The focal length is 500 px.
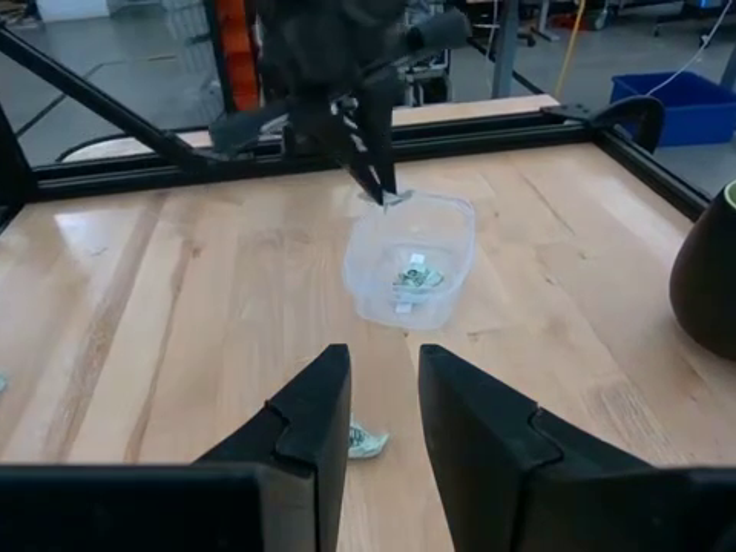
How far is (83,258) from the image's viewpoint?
0.482 metres

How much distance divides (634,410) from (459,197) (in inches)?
11.27

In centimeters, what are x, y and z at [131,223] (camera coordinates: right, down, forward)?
(-26.5, -5.9, 53.3)

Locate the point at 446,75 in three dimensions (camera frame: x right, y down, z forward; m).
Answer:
(0.333, -0.857, 2.149)

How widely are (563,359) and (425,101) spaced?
2.024m

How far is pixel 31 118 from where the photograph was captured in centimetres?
304.9

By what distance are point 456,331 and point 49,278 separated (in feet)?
1.264

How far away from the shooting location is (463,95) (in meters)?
2.815

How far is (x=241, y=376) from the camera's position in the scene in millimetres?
354

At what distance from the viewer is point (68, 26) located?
14.957 ft

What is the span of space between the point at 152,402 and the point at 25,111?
3787 millimetres

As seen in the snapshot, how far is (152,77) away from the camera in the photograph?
3506 mm

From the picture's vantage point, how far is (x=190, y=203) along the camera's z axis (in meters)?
0.566

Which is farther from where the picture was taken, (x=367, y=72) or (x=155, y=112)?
(x=155, y=112)

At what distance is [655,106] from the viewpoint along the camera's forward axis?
628mm

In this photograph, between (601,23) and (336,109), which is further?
(601,23)

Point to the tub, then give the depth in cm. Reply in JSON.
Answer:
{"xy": [413, 261], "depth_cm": 45.4}
